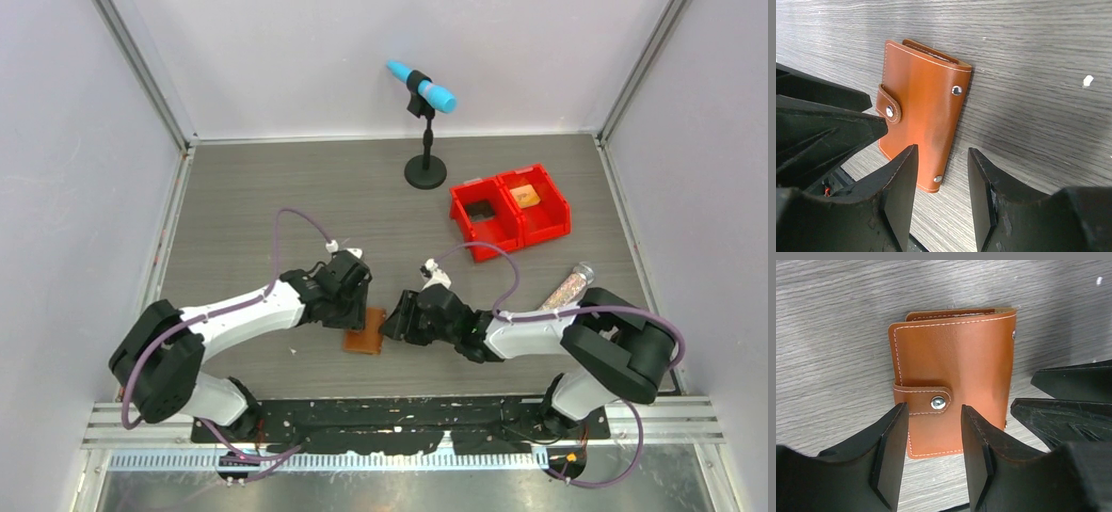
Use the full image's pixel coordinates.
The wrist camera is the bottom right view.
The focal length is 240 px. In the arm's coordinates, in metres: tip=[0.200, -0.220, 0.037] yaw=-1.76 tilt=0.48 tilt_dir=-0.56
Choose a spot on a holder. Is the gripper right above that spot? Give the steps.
Holder: pixel (955, 374)
Going straight down, the gripper lands at: (931, 405)
Offset right in the picture ≈ 0.016 m
Offset up in the picture ≈ 0.019 m
Picture right, in the arm's axes = (cos(yaw), sin(yaw)) = (cos(-1.76), sin(-1.76)) = (-0.188, -0.982)
Picture up, in the arm's axes = (-sin(yaw), cos(yaw)) = (0.982, -0.188)
Move = offset right * picture right + offset up * picture up = 0.016 * (-0.188, -0.982) + 0.019 * (0.982, -0.188) = (0.016, -0.019) m
Goal = tip + move = (0.200, -0.220) + (0.016, -0.019) = (0.216, -0.239) m
Length of the move = sqrt(0.016^2 + (-0.019)^2) = 0.025 m
Lined up (within 0.02 m)? 0.025 >= 0.02, so no
